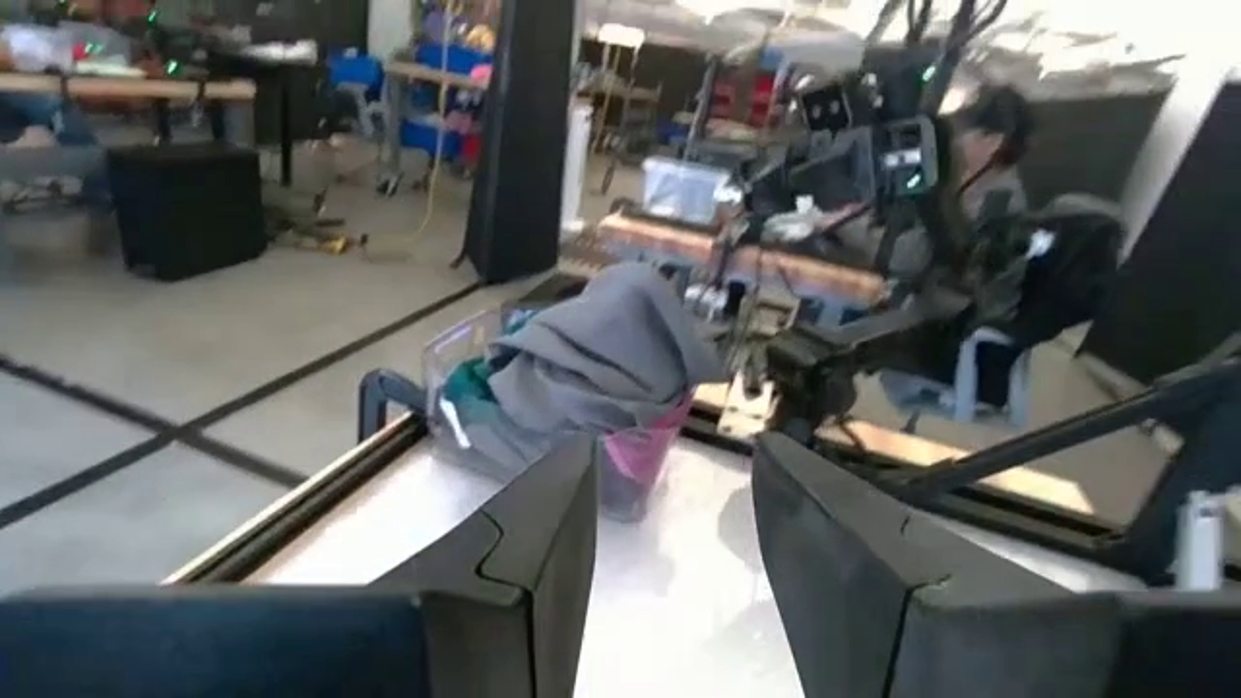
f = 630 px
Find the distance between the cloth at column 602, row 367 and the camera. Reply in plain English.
Roughly 53.7 cm.

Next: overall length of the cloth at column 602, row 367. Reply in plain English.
24.2 cm or so.

